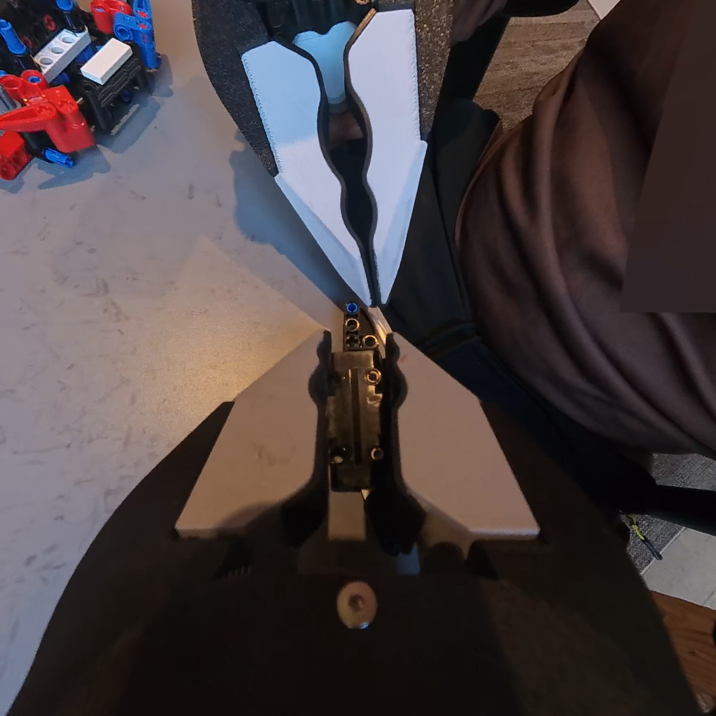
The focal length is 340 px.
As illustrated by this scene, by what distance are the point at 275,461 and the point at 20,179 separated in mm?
181

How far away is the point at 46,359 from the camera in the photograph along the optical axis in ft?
0.436

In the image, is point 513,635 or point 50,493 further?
point 50,493

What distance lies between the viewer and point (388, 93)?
12.7 cm

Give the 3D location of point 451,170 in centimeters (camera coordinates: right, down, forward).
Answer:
(8.7, -17.4, 32.1)

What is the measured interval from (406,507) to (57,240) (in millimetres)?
179

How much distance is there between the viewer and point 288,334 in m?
0.159

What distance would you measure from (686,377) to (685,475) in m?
1.168

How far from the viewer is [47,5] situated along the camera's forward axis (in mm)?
150

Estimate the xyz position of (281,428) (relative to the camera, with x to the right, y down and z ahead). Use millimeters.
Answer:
(-19, 18, 86)

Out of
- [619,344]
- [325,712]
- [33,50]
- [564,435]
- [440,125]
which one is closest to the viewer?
[325,712]

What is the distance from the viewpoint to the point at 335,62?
5.77 inches

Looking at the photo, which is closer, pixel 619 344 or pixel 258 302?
pixel 258 302

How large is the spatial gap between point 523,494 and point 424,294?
0.247 meters

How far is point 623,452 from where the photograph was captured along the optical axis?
0.286 metres

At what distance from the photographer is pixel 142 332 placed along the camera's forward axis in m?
0.145

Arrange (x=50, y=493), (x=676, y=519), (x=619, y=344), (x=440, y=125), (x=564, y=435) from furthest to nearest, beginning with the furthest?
(x=676, y=519) > (x=440, y=125) > (x=564, y=435) > (x=619, y=344) > (x=50, y=493)

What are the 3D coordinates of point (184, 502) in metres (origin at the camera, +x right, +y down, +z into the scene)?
(-0.035, 0.029, 0.068)

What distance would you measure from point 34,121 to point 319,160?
0.112 metres

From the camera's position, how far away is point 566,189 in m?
0.229

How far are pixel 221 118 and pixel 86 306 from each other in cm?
12.3

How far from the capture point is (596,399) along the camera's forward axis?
25.4cm

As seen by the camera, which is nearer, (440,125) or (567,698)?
(567,698)
